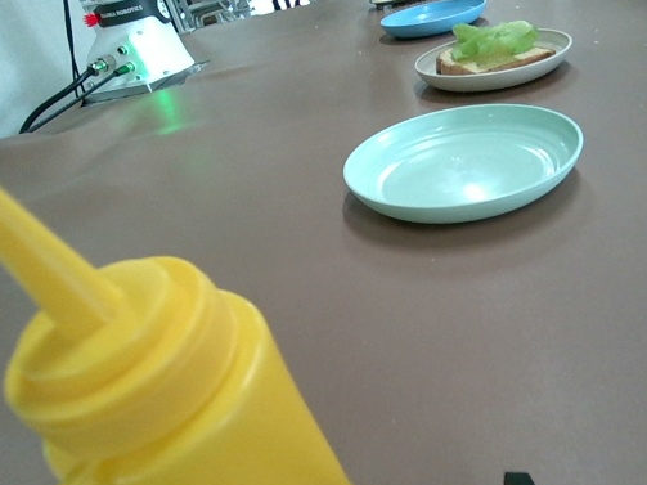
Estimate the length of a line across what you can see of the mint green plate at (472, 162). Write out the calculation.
True span ≈ 19.0 cm
Edges: (347, 183), (582, 144)
Apparent span = √((582 - 347)² + (183 - 144)²) = 238 px
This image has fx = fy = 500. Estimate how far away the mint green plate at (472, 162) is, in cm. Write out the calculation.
Depth = focal length · true span / apparent span = 500 · 19.0 / 238 = 39.9 cm
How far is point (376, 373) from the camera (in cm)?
27.4
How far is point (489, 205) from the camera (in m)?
0.348
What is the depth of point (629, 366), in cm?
24.5
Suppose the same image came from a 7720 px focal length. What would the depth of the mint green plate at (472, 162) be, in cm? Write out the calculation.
Depth = focal length · true span / apparent span = 7720 · 19.0 / 238 = 616.3 cm
